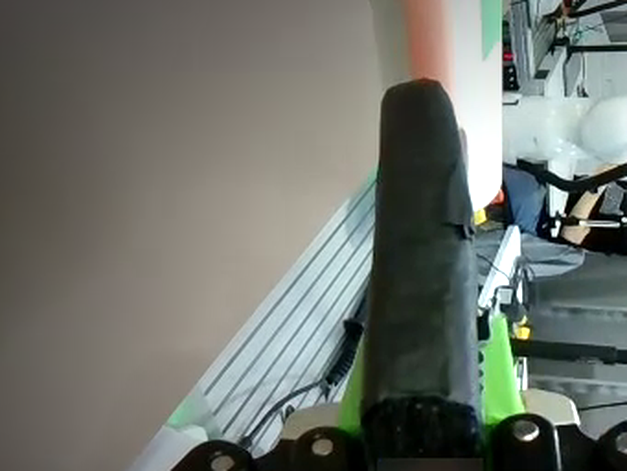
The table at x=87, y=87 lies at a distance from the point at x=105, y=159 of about 3.9 centimeters.
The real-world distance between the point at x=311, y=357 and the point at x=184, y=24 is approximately 54.3 centimeters.
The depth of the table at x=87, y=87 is 32.5 centimeters.
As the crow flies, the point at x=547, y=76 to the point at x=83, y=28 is 226.1 centimeters.
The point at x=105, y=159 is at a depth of 34.2 centimeters.
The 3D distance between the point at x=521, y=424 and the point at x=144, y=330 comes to 30.9 centimeters.
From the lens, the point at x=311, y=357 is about 84.4 centimeters away.
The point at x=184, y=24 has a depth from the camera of 38.7 centimeters.
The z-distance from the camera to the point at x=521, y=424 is 10.3 centimeters.
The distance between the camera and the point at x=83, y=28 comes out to 31.8 centimeters.
